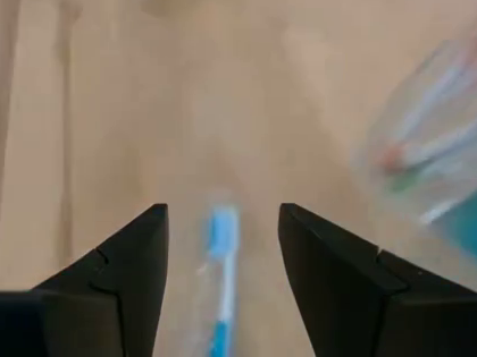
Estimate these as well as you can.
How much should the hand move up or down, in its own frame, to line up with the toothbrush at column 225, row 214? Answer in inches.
down by 2.4 inches
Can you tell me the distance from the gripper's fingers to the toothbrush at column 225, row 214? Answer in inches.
approx. 4.9 inches
